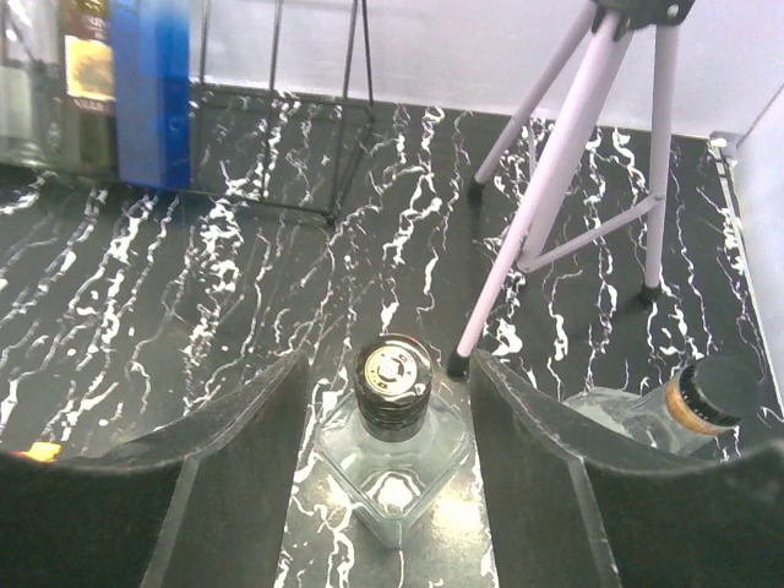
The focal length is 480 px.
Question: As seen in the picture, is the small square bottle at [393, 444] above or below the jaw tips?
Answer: Below.

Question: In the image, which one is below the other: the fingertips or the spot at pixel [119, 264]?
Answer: The fingertips.

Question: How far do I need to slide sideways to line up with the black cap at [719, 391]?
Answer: 13.4 cm to the right.

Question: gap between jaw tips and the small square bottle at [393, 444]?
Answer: 6.8 cm.

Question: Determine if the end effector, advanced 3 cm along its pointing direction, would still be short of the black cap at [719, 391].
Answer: No.

